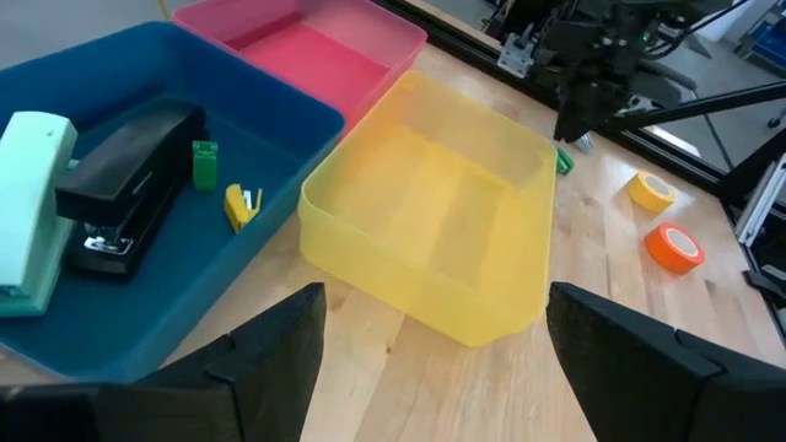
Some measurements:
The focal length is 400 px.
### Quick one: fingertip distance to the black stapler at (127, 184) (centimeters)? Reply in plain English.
Approximately 20.4 cm.

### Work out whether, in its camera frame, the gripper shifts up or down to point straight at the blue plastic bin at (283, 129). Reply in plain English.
Up from the camera's view.

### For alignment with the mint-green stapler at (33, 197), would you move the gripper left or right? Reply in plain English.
Hmm, left.

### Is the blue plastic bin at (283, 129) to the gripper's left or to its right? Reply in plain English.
It's left for the blue plastic bin at (283, 129).

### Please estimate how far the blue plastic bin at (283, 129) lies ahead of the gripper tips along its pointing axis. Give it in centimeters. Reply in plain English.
27.1 cm in the pointing direction.

